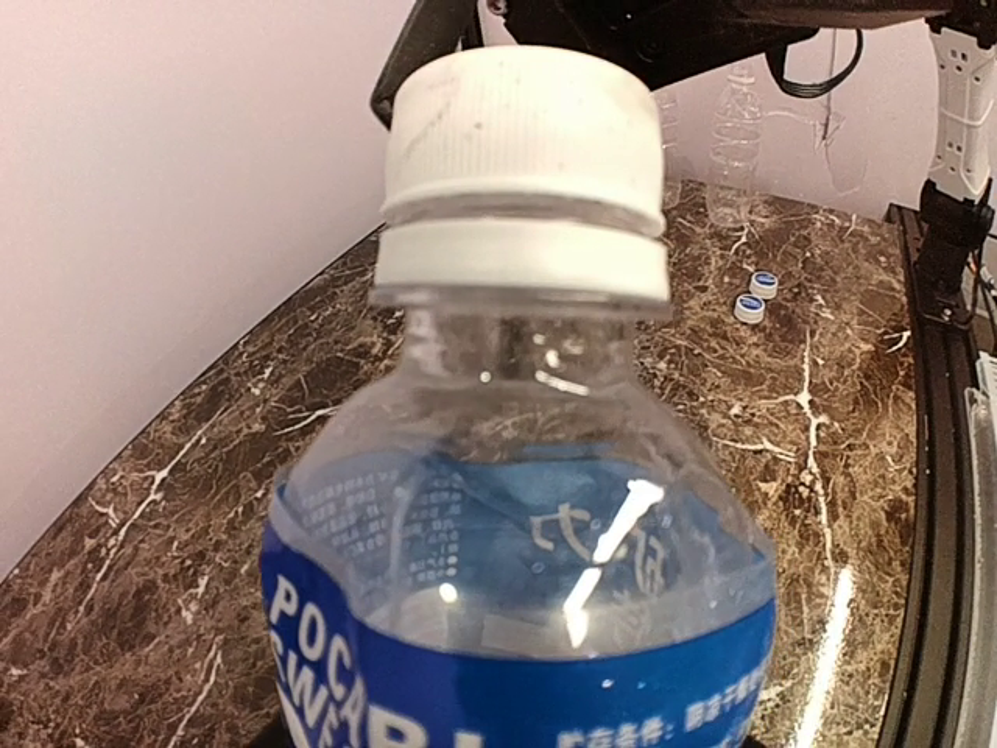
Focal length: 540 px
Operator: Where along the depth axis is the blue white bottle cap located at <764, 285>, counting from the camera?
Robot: Looks like 51.1 cm.
